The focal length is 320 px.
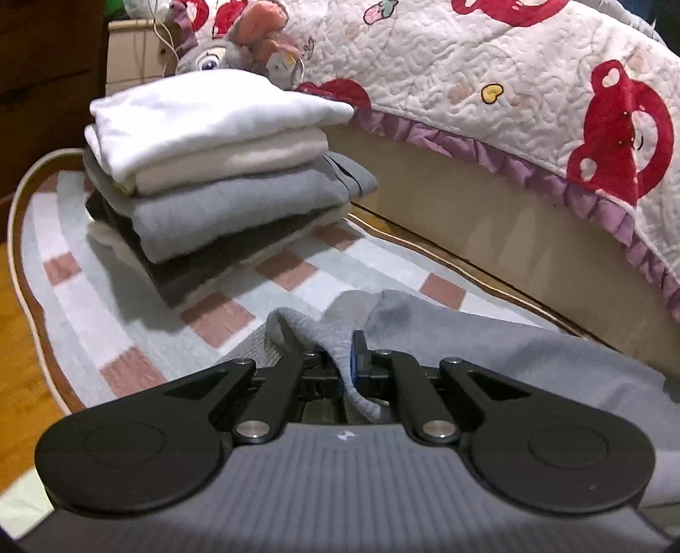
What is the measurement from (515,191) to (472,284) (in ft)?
0.588

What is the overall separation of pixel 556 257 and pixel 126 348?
0.654 m

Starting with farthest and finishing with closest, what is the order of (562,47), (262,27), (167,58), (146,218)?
(167,58), (262,27), (562,47), (146,218)

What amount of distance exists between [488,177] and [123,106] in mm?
582

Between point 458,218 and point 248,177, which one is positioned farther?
point 458,218

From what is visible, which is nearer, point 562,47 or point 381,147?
point 562,47

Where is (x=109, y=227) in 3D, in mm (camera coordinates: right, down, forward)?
(-340, -54, 368)

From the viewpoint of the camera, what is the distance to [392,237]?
587 millimetres

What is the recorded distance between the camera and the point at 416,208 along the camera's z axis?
59.8 centimetres

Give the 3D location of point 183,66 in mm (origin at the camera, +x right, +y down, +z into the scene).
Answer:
(-362, -449, 549)

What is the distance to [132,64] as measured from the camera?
1.814 feet

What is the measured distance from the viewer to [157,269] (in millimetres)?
291

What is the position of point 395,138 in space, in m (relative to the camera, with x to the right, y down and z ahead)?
(0.094, -0.229, 0.538)

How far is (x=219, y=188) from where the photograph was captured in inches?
12.19

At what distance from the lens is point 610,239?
39.8 centimetres

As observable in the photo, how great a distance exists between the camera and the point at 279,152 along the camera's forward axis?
35.1 centimetres

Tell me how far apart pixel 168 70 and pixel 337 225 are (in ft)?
2.072

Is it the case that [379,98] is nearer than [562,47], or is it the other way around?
[562,47]

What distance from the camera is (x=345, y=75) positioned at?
548 millimetres

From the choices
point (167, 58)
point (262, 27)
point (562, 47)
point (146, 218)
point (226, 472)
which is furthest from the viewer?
point (167, 58)

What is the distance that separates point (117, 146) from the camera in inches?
9.73

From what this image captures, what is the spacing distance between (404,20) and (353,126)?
24.4 centimetres

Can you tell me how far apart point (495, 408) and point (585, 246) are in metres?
0.536
